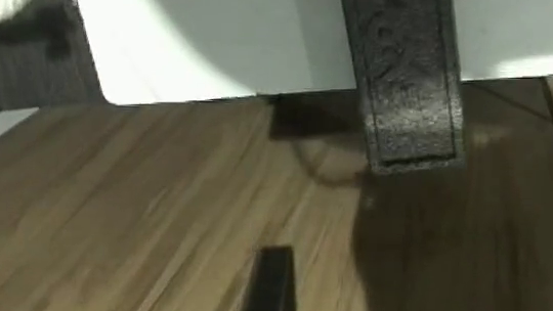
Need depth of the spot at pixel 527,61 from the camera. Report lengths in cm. Close to 35.8 cm.
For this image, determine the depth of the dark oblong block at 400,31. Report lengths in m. Maybe 0.337 m.
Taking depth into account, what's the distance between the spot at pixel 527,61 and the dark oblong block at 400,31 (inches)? It's about 2.8 in.
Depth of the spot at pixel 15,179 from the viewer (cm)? That's 110.4 cm.
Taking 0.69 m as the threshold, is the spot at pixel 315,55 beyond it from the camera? No.
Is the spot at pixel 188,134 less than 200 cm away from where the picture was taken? Yes.
